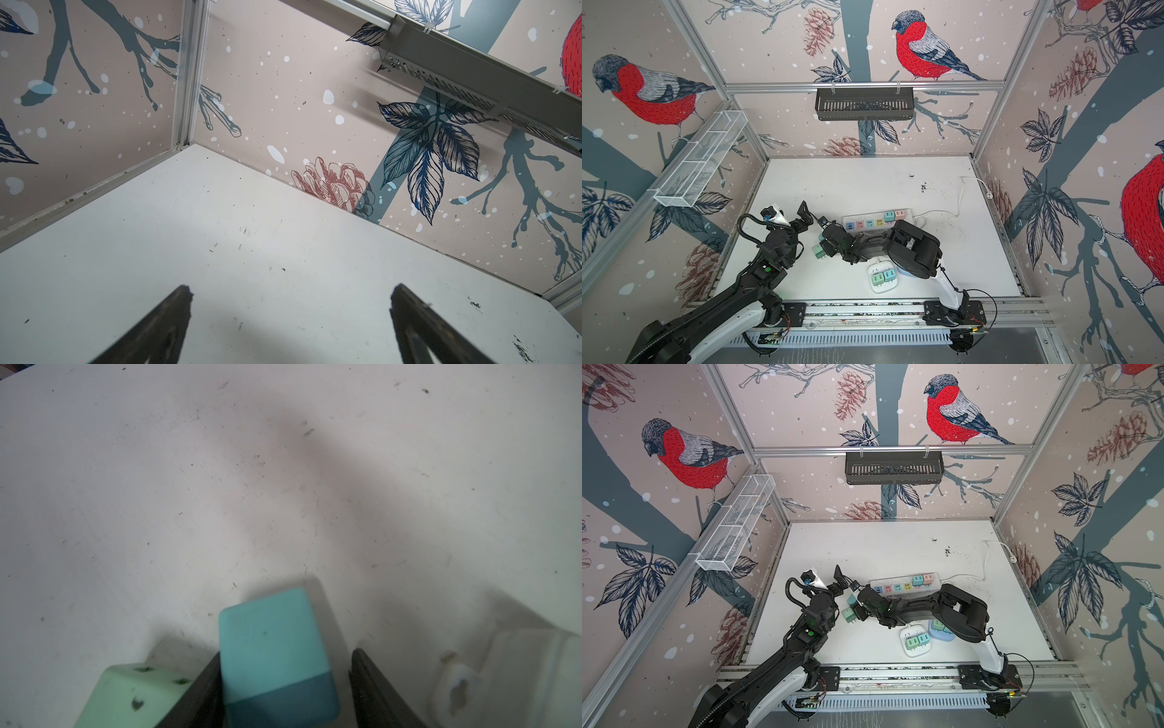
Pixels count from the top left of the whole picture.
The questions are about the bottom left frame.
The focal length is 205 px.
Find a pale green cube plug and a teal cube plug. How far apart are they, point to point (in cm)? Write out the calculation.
Pale green cube plug: pixel (126, 692), depth ≈ 7.5 cm
Teal cube plug: pixel (270, 631), depth ≈ 8.1 cm
Difference in the image plane ≈ 5.6 cm
Depth difference = 8.1 − 7.5 = 0.6 cm
Straight-line distance = √(difference in the image plane² + depth difference²) = √(5.6² + 0.6²) = 5.6 cm
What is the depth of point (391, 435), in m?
0.155
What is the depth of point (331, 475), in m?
0.143
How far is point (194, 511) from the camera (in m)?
0.135
